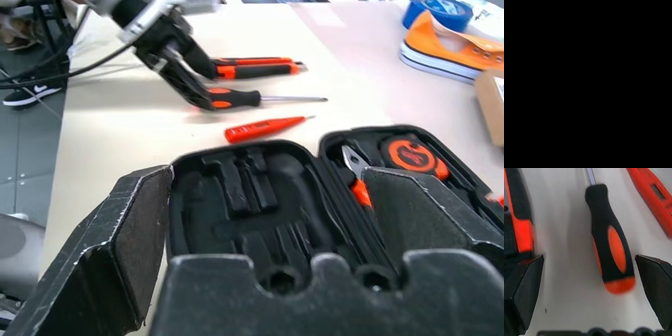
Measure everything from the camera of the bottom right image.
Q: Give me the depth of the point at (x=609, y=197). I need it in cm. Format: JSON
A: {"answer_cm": 12.1}
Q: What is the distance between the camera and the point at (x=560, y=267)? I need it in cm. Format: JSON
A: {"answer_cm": 10.2}
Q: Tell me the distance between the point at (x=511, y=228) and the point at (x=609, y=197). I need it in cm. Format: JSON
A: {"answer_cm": 8.3}
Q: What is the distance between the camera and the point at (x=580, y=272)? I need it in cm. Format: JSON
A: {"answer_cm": 10.2}
